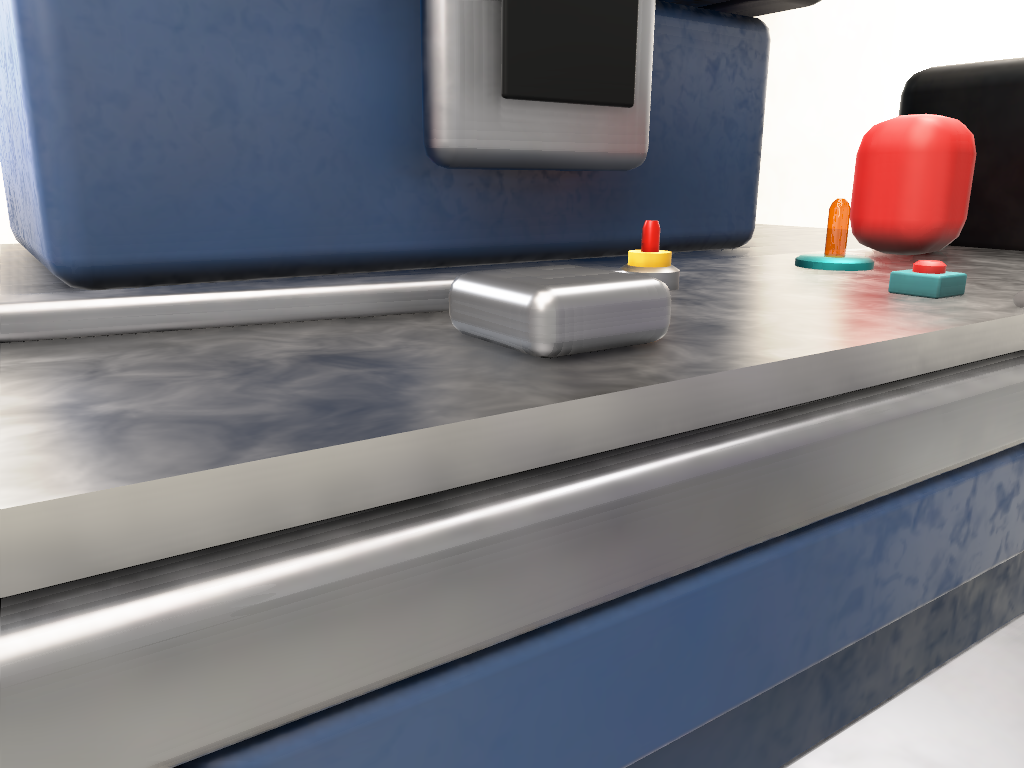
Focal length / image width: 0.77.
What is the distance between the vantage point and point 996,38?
419.7 cm

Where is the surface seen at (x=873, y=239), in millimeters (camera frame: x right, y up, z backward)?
(589, 235, -1296)

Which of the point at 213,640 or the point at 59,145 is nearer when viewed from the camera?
the point at 213,640

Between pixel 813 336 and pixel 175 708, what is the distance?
51.3 cm

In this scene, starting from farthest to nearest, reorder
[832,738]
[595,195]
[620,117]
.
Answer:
[595,195] → [620,117] → [832,738]

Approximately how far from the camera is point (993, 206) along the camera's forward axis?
1.425 metres

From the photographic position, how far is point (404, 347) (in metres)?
0.575

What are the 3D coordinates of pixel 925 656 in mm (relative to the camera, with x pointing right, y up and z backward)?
(429, -282, -825)

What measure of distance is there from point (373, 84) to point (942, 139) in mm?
872

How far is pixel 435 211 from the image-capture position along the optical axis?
4.403ft

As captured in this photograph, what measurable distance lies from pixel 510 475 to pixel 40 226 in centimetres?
93.7

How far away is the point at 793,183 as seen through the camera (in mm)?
5946

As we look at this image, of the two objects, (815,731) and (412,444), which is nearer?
(412,444)

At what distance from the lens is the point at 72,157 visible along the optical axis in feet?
3.377

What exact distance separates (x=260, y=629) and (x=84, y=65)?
0.957 metres

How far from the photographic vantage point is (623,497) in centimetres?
44.2

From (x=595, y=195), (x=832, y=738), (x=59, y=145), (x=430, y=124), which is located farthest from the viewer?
(x=595, y=195)

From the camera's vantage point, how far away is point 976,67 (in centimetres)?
143.3

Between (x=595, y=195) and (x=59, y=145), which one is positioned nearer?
(x=59, y=145)

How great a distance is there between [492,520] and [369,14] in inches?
41.22

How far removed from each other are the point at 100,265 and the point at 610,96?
0.797 m

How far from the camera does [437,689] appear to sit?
0.395 meters

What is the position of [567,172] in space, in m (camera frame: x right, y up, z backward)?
(0.103, 0.394, -1.481)
